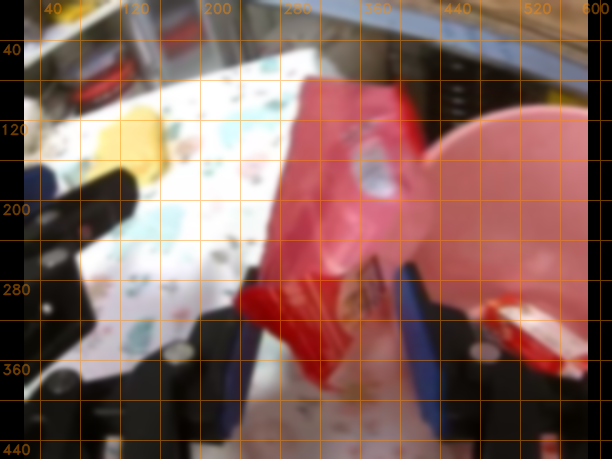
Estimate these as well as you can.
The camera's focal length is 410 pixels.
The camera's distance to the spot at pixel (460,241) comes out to 26 centimetres.
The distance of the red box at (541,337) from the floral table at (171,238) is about 31 centimetres.
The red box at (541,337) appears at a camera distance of 31 centimetres.
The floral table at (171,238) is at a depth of 24 centimetres.
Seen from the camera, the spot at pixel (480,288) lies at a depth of 32 centimetres.
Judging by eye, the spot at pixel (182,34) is 74 centimetres from the camera.
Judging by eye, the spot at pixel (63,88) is 106 centimetres from the camera.
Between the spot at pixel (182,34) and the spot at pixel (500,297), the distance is 75 centimetres.
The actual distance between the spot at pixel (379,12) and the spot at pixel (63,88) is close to 112 centimetres.
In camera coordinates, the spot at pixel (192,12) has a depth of 65 centimetres.
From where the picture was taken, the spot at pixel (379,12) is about 35 centimetres away.
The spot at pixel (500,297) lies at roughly 35 centimetres from the camera.
